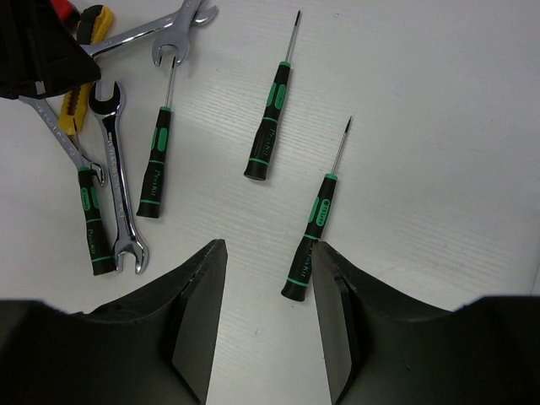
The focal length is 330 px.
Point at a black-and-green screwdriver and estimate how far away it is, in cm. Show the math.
Position in the image: (299, 276)
Opposite edges: (291, 299), (352, 117)
Span in the image = √((352 - 291)² + (299 - 117)²) = 192 px
True span ≈ 14.6 cm
Depth = focal length · true span / span in the image = 330 · 14.6 / 192 = 25.1 cm
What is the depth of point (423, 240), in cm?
23.9
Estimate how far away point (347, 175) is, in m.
0.256
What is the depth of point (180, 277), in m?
0.099
